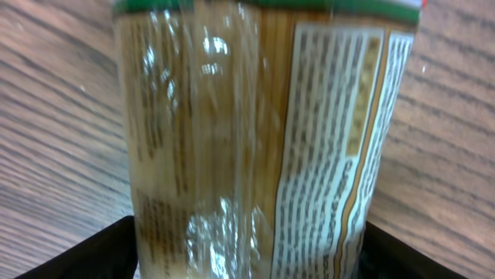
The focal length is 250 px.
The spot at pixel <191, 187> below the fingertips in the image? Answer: No.
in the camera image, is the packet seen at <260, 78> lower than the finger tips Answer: No.
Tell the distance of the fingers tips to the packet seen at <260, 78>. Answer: 2.4 inches.
